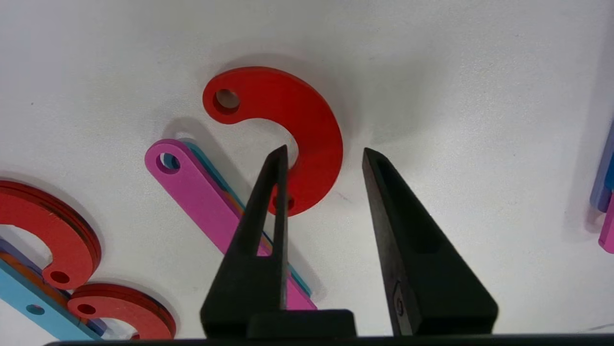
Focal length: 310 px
Operator: What's the distance from my viewpoint to point x=354, y=296 (mm)?
Robot: Somewhere near 182 mm.
Operator: Which sits further from the lens, point x=336, y=21 or the pink strip located at x=191, y=184?
Robot: Farther: the pink strip located at x=191, y=184
Operator: is point x=362, y=322 behind point x=255, y=96 depth-wise
Reply YES or NO.
Robot: YES
Operator: distance camera point x=534, y=81
Give it in mm.
Robot: Point x=534, y=81 sits about 117 mm away.
Operator: Give the depth of point x=106, y=26 relative to the camera. Give it in mm.
Robot: It's 110 mm away.
Operator: What's the distance from my viewpoint to point x=366, y=44 (mm)?
Robot: About 111 mm from the camera.
Operator: Estimate the real-world distance between the pink strip located at x=191, y=184 and point x=336, y=21. Give it in mm.
Robot: It comes to 86 mm.
